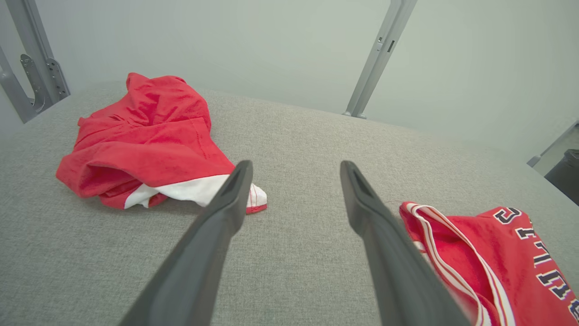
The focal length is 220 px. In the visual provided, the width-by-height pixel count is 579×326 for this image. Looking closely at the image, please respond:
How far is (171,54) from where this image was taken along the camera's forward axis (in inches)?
25.96

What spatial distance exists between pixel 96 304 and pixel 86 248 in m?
0.049

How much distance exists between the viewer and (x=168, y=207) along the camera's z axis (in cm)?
22.3

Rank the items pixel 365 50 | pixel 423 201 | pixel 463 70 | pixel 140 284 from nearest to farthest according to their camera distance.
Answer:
pixel 140 284, pixel 423 201, pixel 365 50, pixel 463 70

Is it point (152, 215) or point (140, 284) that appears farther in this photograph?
point (152, 215)

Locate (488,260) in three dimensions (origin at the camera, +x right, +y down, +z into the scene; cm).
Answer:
(21.3, 11.2, 22.5)

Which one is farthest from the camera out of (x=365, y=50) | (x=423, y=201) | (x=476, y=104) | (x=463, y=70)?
(x=476, y=104)

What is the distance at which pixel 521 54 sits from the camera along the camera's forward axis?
0.701 meters

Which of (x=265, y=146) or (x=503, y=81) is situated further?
(x=503, y=81)

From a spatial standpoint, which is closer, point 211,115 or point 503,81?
point 211,115

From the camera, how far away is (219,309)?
174 millimetres

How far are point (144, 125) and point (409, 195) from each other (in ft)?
1.206

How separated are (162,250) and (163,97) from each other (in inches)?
7.48

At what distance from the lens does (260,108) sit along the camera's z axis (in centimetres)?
42.6

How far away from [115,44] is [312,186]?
2.430 feet

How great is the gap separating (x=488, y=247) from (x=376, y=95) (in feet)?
2.107

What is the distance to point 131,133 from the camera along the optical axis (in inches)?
9.17

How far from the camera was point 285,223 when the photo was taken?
0.239m

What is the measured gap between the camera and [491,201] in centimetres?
35.3

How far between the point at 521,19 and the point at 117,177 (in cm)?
107.2

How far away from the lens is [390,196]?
0.303 m

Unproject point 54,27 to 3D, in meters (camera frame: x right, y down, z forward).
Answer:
(-0.669, -0.365, 0.590)

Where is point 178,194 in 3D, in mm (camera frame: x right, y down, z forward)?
(-99, 35, 197)
